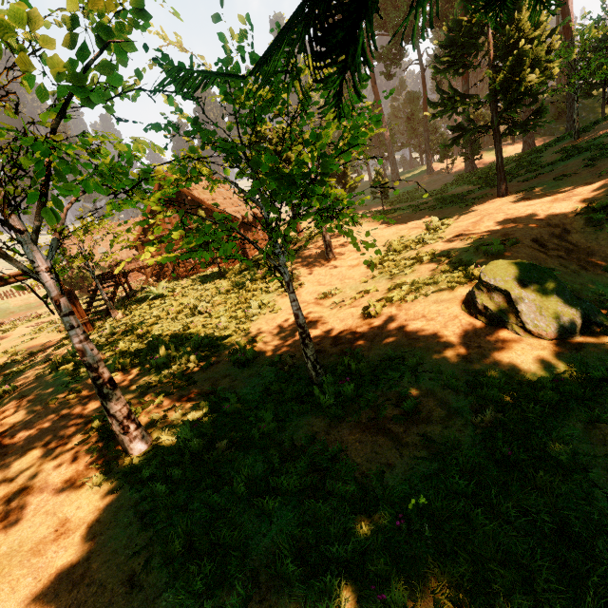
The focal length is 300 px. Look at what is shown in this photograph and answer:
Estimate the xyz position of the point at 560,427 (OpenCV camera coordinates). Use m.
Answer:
(3.02, 1.46, 3.57)

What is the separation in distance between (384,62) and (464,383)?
3978cm

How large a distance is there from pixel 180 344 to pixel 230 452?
5.70 m

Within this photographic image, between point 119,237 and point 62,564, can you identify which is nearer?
point 62,564

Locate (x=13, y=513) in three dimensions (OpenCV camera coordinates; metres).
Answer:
(-4.28, 3.09, 4.48)

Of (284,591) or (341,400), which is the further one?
(341,400)

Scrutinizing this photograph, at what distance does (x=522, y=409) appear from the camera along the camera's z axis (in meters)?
3.91

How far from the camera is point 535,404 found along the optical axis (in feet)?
12.9

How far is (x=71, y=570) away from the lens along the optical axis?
3408 mm

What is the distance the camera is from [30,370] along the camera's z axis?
11.1 metres

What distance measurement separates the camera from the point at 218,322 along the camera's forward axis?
10430 millimetres

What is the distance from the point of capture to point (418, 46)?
29953mm

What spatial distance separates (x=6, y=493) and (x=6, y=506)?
1.51 feet

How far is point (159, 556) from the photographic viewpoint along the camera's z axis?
10.6 ft

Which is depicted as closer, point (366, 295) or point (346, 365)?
point (346, 365)

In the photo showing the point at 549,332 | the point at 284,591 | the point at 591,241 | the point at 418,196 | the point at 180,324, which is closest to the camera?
the point at 284,591

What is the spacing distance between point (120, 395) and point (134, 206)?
10.5 feet

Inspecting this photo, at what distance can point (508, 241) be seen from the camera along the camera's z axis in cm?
818

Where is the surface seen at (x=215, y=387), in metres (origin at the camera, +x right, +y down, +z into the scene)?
(-1.96, 1.83, 6.71)

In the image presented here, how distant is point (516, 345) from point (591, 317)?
1.49m

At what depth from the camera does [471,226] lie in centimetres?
1110

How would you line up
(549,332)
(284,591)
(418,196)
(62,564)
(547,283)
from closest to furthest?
(284,591)
(62,564)
(549,332)
(547,283)
(418,196)

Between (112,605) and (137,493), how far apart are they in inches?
53.4
